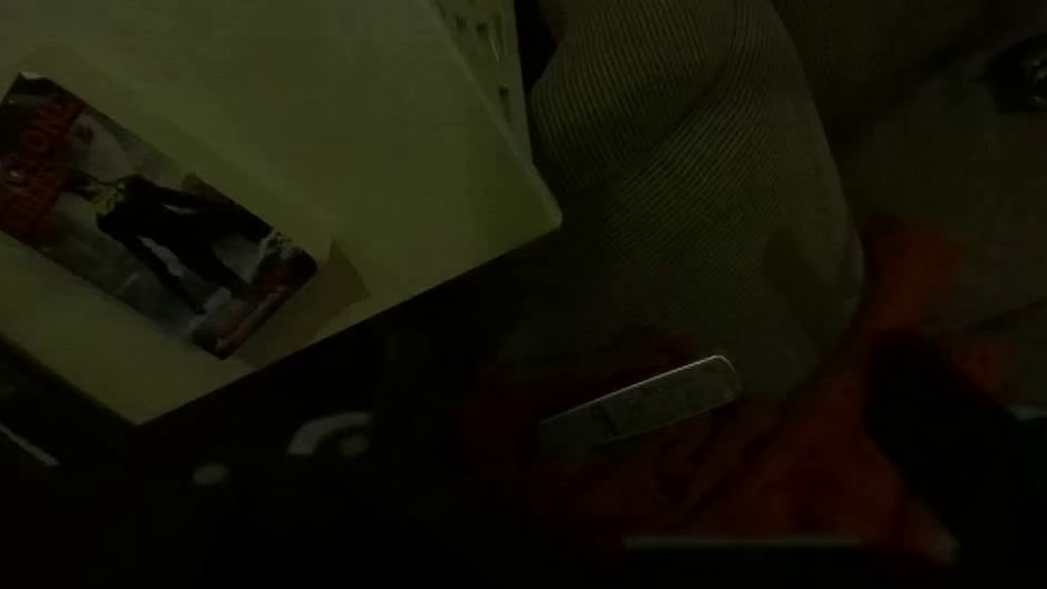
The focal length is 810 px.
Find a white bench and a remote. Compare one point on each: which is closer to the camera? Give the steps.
White bench: pixel (309, 49), depth ~ 41.5 cm
Remote: pixel (642, 404), depth ~ 61.9 cm
Comparison: 41.5 < 61.9
Answer: white bench
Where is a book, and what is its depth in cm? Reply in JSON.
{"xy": [143, 213], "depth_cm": 43.4}
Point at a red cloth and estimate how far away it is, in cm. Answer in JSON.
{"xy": [828, 468], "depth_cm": 66.4}
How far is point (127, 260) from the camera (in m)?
0.45
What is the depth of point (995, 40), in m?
0.78
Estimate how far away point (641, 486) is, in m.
0.62
